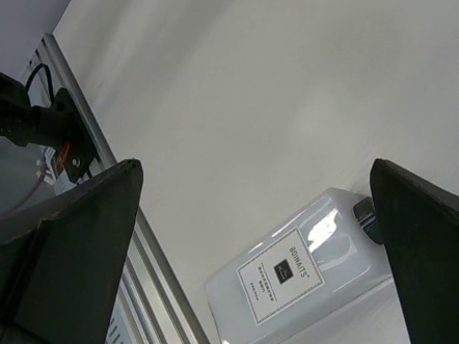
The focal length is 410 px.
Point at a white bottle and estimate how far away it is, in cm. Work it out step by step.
Location: (316, 262)
Edges: (271, 231), (322, 317)
Span in pixels = sqrt((322 - 271)^2 + (317 - 231)^2) = 100 px
Actual span: about 7.6 cm
Depth = focal length * actual span / span in pixels = 410 * 7.6 / 100 = 31.2 cm
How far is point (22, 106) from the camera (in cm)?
59.5
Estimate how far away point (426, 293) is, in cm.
10.2
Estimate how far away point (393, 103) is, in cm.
35.1
